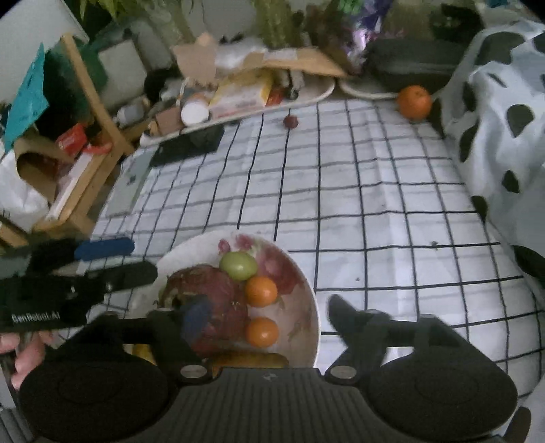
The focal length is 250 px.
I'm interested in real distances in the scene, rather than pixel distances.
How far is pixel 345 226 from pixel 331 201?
36mm

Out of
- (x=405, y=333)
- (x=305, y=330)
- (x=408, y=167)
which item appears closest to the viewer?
(x=405, y=333)

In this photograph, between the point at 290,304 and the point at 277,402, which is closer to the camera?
the point at 277,402

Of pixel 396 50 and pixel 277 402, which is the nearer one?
pixel 277 402

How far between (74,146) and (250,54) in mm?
709

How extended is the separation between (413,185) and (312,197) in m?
0.115

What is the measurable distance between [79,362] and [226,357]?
145 mm

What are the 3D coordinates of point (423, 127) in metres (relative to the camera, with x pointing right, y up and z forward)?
(0.210, 0.150, 0.278)

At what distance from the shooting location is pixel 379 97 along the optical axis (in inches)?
12.51

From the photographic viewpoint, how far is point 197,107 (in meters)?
0.406

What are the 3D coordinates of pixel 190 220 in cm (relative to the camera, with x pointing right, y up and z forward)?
(-10.4, 2.2, 32.2)

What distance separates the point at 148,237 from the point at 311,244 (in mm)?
229

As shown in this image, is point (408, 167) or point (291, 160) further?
point (291, 160)

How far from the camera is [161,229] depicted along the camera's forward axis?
332mm

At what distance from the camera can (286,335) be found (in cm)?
20.4

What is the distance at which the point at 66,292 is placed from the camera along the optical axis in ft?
0.345

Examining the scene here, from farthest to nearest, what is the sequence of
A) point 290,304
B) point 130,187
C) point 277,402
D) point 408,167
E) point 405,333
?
1. point 130,187
2. point 408,167
3. point 290,304
4. point 405,333
5. point 277,402

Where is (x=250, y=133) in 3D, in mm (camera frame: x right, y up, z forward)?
(-31, 164, 380)

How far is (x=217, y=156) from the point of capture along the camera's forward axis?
0.374m

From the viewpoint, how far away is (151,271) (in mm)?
166

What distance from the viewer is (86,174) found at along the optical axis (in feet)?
2.147

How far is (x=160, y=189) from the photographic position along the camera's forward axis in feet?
1.256

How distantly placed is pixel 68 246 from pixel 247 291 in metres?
0.167
